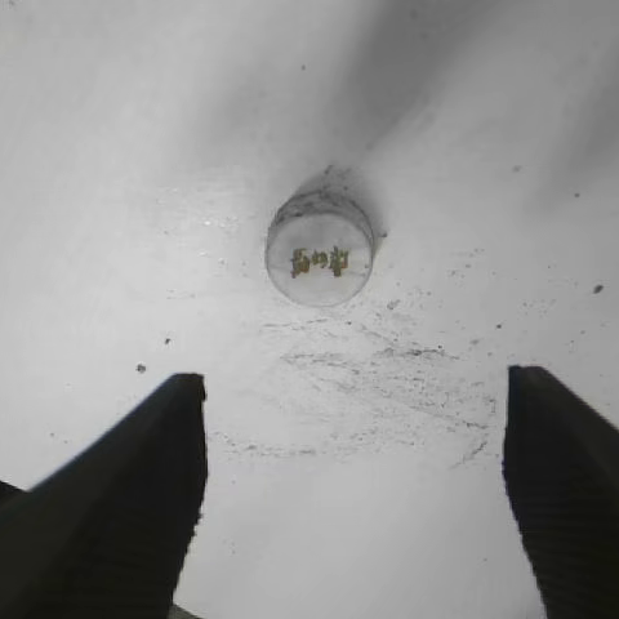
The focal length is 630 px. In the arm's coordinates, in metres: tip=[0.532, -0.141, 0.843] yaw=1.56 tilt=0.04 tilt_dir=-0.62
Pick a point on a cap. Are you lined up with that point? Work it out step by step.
Cap: pixel (320, 250)
Where the gripper would land: (360, 287)
Gap right in the image ≈ -0.011 m
Gap up in the image ≈ 0.011 m
Image right, in the arm's axes = (cos(yaw), sin(yaw)) = (cos(1.56), sin(1.56)) = (0.011, 1.000)
Image up, in the arm's axes = (-sin(yaw), cos(yaw)) = (-1.000, 0.011)
Move = gap right × image right + gap up × image up = -0.011 × (0.011, 1.000) + 0.011 × (-1.000, 0.011) = (-0.011, -0.011) m
New position = tip + move = (0.532, -0.141) + (-0.011, -0.011) = (0.521, -0.152) m
Length of the move = √((-0.011)² + (-0.011)²) = 0.016 m
Lined up (within 0.02 m)? 0.016 < 0.02, so yes
